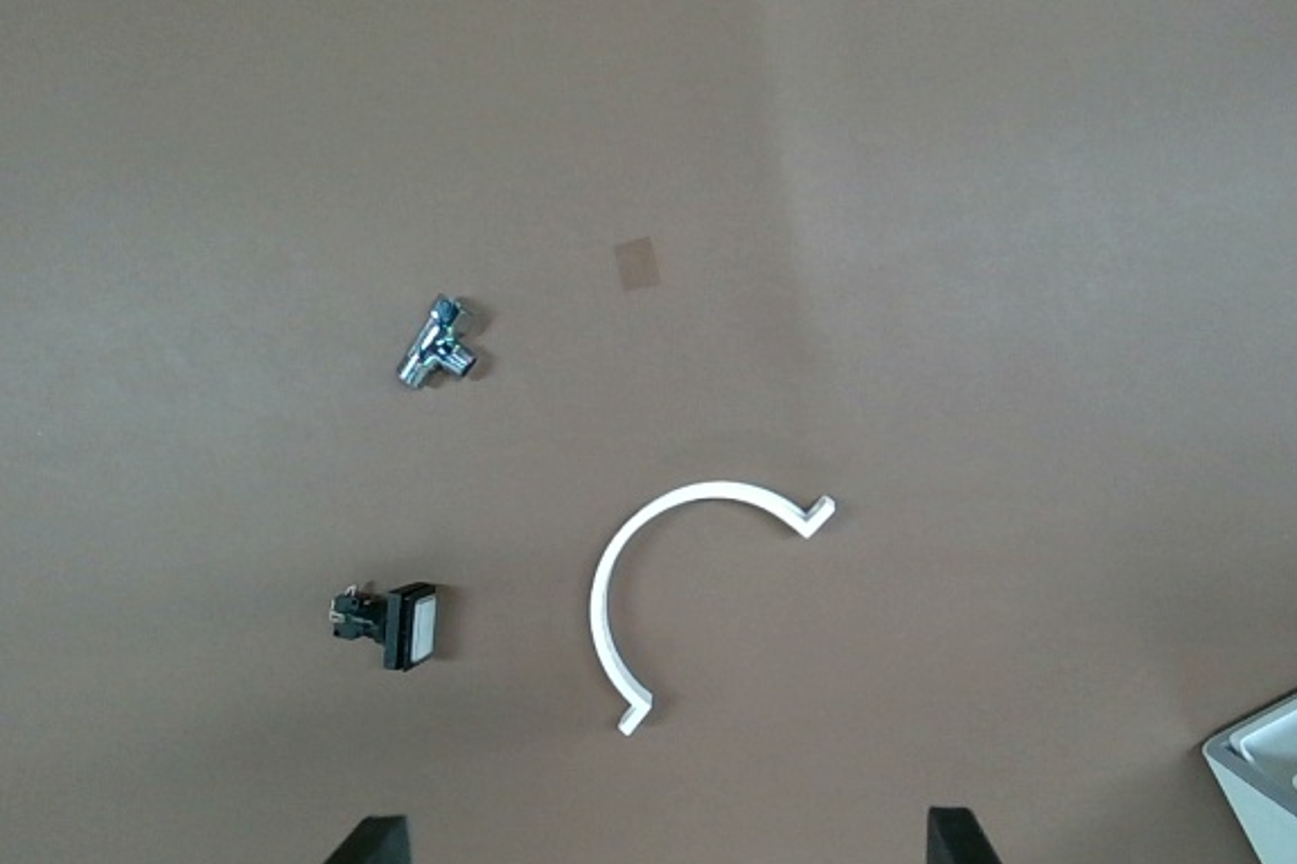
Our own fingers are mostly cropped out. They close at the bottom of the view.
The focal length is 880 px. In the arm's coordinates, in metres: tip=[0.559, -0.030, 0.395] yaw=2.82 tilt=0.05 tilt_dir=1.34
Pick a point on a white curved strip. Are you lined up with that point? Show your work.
White curved strip: pixel (704, 490)
Where the gripper would land: (710, 512)
Offset right in the image ~ -0.003 m
Offset up in the image ~ 0.015 m
Image right, in the arm's axes = (cos(yaw), sin(yaw)) = (cos(2.82), sin(2.82)) = (-0.949, 0.316)
Image up, in the arm's axes = (-sin(yaw), cos(yaw)) = (-0.316, -0.949)
Move = offset right * image right + offset up * image up = -0.003 * (-0.949, 0.316) + 0.015 * (-0.316, -0.949) = (-0.002, -0.015) m
Target = tip + move = (0.559, -0.030) + (-0.002, -0.015) = (0.557, -0.045) m
Length of the move = sqrt((-0.002)**2 + (-0.015)**2) = 0.015 m
Lined up (within 0.02 m)? 0.015 < 0.02, so yes
